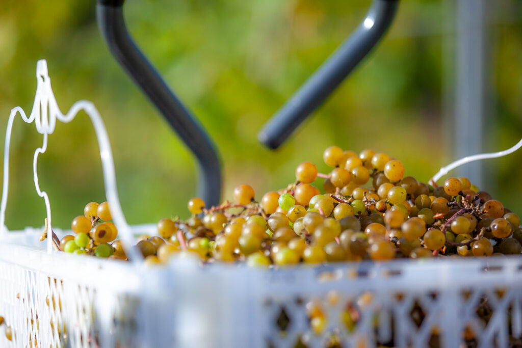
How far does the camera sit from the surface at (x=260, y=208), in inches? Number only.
23.2
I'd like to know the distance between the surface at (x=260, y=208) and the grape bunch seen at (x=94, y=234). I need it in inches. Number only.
5.1
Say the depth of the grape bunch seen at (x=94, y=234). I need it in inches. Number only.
21.0
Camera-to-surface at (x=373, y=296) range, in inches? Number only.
16.7
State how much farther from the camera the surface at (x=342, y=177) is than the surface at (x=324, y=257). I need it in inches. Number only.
5.7
